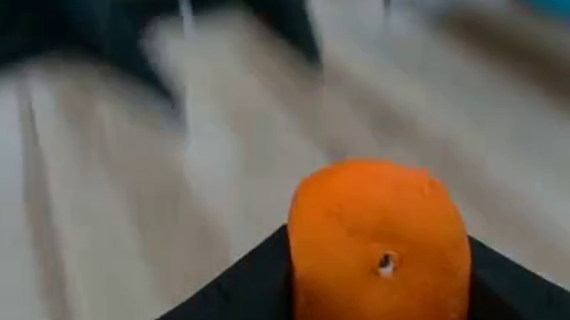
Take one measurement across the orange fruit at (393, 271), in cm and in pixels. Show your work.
Actual size ≈ 3.1 cm
Edge pixels: (292, 278), (469, 267)
Apparent size = √((469 − 292)² + (278 − 267)²) = 177 px
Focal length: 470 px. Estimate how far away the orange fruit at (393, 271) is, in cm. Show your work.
Depth = focal length × actual size / apparent size = 470 × 3.1 / 177 = 8.2 cm
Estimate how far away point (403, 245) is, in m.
0.081
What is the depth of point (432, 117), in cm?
35.3
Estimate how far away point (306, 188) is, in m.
0.092
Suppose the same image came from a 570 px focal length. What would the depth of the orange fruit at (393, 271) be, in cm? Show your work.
Depth = focal length × actual size / apparent size = 570 × 3.1 / 177 = 10.0 cm
